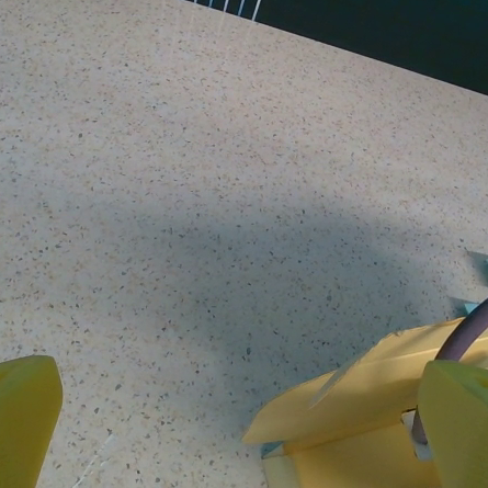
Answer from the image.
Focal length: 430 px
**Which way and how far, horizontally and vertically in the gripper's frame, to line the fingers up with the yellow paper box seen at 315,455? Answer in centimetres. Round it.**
right: 5 centimetres and down: 19 centimetres

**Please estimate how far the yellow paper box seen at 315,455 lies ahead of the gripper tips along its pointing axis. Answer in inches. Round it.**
4 inches

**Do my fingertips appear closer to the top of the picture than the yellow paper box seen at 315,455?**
yes

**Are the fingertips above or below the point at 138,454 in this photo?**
above

